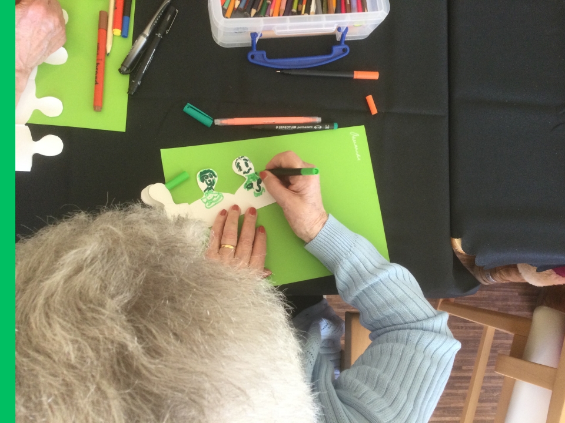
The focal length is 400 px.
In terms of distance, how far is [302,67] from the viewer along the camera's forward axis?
0.77m

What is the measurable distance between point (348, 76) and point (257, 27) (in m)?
0.19

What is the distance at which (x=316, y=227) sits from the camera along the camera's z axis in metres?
0.69

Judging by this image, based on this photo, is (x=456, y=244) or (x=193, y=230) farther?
(x=456, y=244)

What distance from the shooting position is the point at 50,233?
48 centimetres

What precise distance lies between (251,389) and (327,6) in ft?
2.23

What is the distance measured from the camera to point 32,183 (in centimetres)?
70

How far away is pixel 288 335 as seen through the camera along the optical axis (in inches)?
19.7

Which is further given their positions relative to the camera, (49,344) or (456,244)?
(456,244)

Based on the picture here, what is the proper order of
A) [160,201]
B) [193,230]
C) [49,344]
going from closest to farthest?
[49,344], [193,230], [160,201]

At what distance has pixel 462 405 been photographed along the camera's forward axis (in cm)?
147

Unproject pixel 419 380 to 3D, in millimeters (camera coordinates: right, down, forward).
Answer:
(224, 276, 647)

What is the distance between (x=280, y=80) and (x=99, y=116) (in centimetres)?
34

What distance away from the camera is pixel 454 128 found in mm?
776

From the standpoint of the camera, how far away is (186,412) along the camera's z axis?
0.37m

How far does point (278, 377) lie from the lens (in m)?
0.44

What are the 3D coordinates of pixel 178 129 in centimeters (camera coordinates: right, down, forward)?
(-19, -15, 74)

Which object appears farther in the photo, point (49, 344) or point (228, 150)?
point (228, 150)

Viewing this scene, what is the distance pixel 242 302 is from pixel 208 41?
0.54 meters

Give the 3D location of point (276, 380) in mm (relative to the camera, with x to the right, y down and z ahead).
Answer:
(-6, 184, 436)

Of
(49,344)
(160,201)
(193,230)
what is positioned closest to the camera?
(49,344)

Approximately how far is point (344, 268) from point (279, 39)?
0.46 m

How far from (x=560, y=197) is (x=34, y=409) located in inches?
34.6
